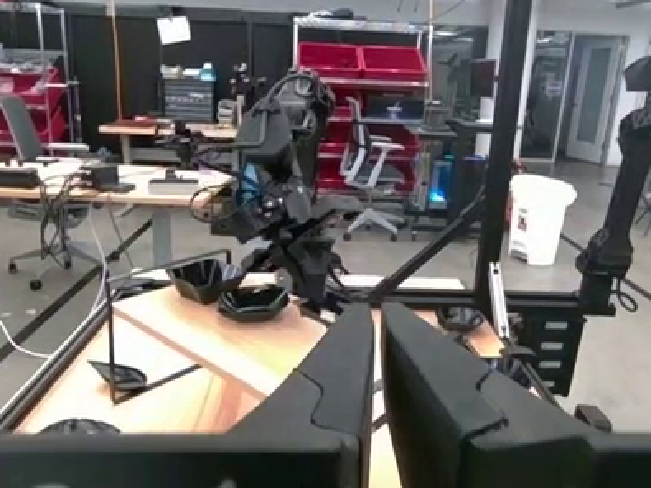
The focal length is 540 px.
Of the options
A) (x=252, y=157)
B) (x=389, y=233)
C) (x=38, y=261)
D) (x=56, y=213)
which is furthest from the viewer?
(x=389, y=233)

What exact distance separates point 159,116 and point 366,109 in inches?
69.97

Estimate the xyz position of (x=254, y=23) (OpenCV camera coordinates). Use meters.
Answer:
(-0.603, -1.873, 4.518)

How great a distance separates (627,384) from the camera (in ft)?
7.752

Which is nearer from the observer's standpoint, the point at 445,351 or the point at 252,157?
the point at 445,351

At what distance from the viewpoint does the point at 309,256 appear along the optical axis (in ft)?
2.152

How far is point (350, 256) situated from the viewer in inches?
146.28

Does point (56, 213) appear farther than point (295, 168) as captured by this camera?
Yes

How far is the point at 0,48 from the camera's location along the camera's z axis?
14.275 feet

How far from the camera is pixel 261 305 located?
66.4cm

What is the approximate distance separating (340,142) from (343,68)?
633mm

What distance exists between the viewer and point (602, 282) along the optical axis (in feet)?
3.524

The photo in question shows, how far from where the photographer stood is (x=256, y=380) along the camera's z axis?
0.544 m

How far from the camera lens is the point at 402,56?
4512 millimetres

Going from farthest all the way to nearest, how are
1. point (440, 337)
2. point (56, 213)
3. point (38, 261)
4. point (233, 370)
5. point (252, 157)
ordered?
point (38, 261) → point (56, 213) → point (252, 157) → point (233, 370) → point (440, 337)

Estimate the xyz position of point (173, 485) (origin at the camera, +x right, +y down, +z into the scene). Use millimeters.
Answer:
(-10, 16, 35)

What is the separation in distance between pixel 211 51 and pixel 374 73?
1.416 meters

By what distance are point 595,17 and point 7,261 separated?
5.288 m

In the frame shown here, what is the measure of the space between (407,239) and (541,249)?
3.216 ft

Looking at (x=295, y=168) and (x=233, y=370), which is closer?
(x=233, y=370)

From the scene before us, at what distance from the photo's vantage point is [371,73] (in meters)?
4.412

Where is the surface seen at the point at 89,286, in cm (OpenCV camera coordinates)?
(-137.1, 24.4, 310.9)

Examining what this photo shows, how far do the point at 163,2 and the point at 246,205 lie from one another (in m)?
4.632
